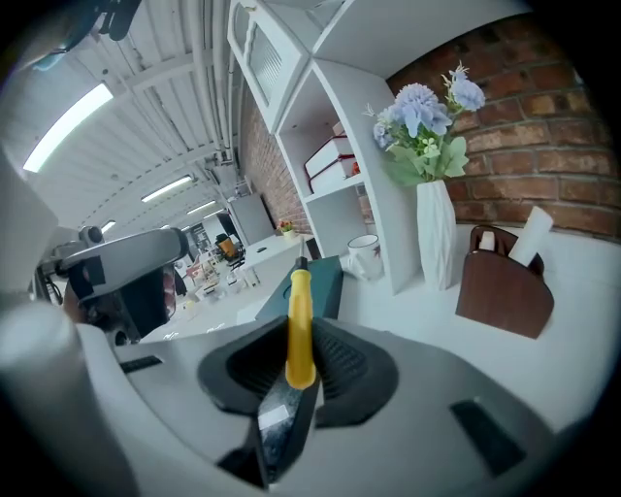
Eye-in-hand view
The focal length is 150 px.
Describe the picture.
A wide-angle view from a gripper holding a yellow-handled tool, with a white desk and shelves, a vase of blue flowers, a mug, a brown holder and a large workspace in the background.
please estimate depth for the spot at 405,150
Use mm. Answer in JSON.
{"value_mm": 168}
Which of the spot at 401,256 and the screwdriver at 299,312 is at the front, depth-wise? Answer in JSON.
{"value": "screwdriver at 299,312"}
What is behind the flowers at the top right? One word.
Bricks
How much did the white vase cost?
The photo doesn't show what the vase cost.
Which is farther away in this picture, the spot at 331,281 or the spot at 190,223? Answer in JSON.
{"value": "spot at 190,223"}
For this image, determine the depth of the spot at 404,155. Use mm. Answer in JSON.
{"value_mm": 176}
